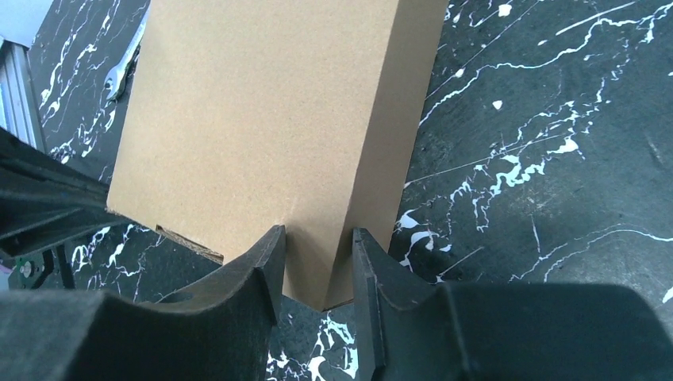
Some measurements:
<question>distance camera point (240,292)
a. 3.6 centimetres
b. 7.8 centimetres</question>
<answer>b</answer>
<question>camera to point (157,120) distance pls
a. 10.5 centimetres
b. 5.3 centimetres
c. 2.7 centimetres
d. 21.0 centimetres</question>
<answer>d</answer>
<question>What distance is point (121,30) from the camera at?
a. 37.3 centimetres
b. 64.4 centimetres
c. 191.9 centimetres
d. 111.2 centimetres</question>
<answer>a</answer>
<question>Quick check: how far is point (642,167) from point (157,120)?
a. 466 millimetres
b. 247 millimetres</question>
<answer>b</answer>
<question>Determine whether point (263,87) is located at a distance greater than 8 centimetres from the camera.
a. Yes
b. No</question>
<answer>a</answer>
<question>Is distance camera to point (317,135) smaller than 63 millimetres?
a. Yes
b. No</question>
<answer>b</answer>
